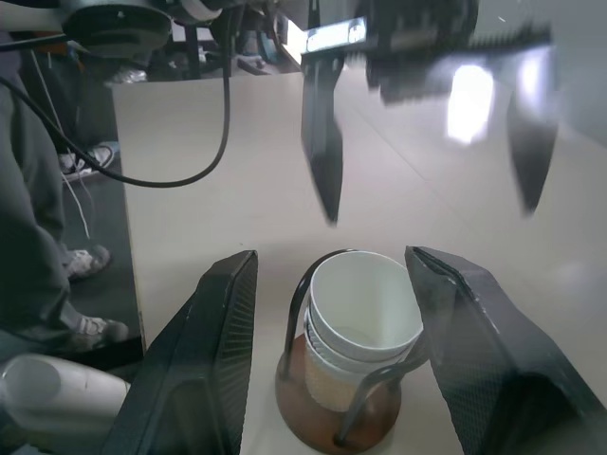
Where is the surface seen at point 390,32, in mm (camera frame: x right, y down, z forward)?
(39, -83, 157)

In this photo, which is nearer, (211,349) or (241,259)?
(211,349)

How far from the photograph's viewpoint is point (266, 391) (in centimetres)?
30.0

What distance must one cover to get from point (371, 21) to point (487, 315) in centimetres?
13.8

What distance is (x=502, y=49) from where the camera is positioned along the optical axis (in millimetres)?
151

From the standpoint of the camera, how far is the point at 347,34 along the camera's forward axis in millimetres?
163

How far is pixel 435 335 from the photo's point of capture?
0.082 metres

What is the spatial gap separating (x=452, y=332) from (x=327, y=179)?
0.110 metres

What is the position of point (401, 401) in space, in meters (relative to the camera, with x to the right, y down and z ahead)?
(0.084, 0.143, 0.304)

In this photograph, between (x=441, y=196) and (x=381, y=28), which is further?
(x=441, y=196)

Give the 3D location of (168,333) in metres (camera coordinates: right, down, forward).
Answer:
(-0.023, 0.019, 0.067)

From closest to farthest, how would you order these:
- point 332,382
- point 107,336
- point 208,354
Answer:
point 208,354 < point 332,382 < point 107,336

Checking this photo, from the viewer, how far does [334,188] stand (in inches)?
6.96

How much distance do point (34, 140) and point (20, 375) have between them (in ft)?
1.936

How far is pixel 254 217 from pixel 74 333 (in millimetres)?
796

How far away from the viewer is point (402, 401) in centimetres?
30.4

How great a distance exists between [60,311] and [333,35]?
3.230ft

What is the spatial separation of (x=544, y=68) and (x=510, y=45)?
0.016 meters

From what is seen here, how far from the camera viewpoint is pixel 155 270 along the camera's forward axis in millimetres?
378

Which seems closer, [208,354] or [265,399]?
[208,354]

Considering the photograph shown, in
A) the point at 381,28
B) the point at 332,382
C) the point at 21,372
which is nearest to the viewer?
the point at 381,28

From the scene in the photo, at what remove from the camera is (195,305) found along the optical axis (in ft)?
0.236

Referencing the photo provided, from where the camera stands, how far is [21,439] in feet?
1.344
